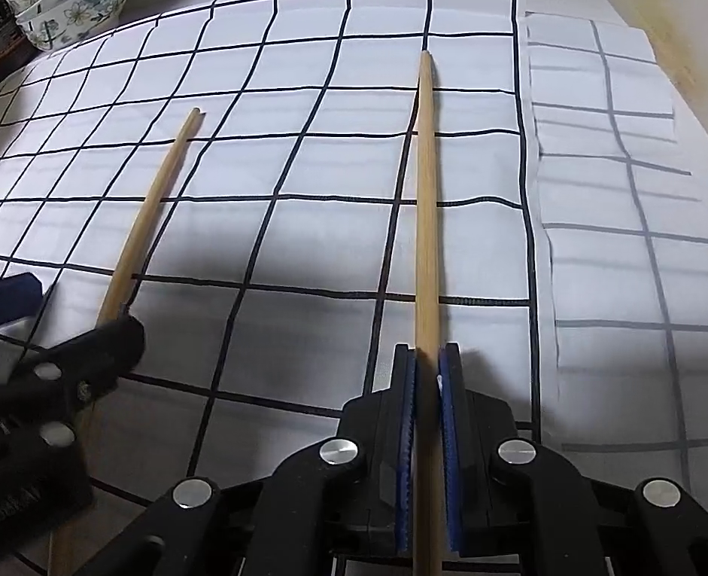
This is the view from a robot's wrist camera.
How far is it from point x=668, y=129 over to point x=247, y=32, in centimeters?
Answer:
That's roughly 23.9 cm.
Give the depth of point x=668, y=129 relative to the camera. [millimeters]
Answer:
It's roughly 170 mm from the lens.
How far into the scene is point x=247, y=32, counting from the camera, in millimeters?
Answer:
Its depth is about 243 mm.
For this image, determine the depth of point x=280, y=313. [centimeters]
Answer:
It's about 14.7 cm away.
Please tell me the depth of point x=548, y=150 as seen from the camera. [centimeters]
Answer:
Its depth is about 17.0 cm.
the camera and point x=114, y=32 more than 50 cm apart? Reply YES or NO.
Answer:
NO
